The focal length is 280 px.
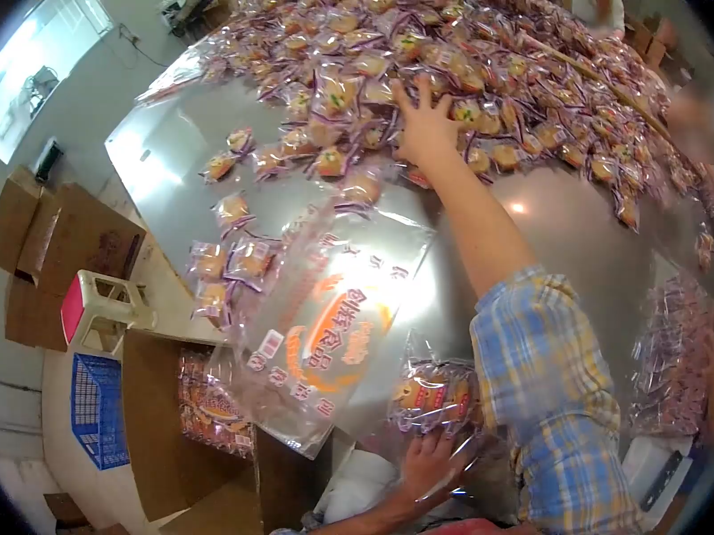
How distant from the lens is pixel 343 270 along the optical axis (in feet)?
1.348

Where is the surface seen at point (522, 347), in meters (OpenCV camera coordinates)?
(0.125, 0.061, 0.174)

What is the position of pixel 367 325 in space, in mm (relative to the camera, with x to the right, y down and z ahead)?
(14, 82, 379)

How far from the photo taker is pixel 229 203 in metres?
0.451

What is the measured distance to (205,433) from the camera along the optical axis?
52.2cm

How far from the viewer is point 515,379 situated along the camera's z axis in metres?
0.171

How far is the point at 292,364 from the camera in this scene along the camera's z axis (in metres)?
0.379

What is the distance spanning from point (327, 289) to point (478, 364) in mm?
247

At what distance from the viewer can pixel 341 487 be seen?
40.4 cm

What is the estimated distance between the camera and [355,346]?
37.1 centimetres

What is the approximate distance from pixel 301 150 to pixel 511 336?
47.8cm

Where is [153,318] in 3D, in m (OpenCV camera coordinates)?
(-1.057, 0.265, 1.123)

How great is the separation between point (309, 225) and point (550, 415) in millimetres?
414

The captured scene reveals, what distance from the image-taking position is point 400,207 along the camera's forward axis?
442mm

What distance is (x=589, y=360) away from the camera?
0.144 metres
